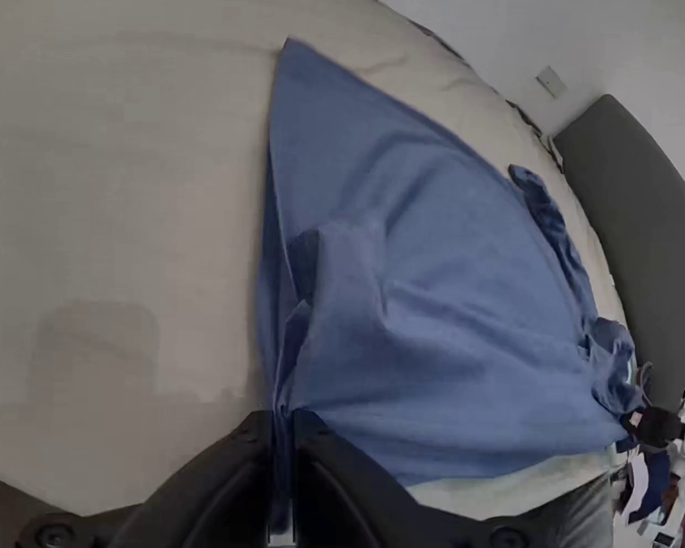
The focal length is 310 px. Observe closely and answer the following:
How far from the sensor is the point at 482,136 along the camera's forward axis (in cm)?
50.6

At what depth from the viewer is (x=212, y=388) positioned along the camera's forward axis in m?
0.107

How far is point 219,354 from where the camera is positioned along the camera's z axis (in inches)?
4.50

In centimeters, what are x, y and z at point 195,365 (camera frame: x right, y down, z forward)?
(-5.5, 3.5, 10.7)

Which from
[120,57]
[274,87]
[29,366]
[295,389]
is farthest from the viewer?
[274,87]

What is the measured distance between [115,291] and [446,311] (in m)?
0.178

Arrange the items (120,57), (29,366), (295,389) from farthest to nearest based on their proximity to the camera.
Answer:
(120,57)
(295,389)
(29,366)

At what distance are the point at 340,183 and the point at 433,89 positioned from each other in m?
0.419

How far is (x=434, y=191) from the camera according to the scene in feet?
0.860

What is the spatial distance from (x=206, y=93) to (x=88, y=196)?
0.118m

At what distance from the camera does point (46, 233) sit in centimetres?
9.0

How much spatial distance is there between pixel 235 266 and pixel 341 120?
0.571 feet

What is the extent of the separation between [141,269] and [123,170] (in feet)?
0.189

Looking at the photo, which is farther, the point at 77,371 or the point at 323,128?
the point at 323,128

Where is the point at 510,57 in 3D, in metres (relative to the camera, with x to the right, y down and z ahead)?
(0.818, -0.966, 1.095)

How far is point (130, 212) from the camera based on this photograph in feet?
0.385

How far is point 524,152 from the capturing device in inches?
28.80

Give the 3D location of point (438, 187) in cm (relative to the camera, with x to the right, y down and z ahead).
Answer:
(8.8, -7.6, 26.9)

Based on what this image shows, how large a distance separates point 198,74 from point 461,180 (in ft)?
0.841

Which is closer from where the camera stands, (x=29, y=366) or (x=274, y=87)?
(x=29, y=366)

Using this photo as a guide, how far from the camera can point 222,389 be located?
10.9 cm

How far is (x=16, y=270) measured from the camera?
7.6 cm
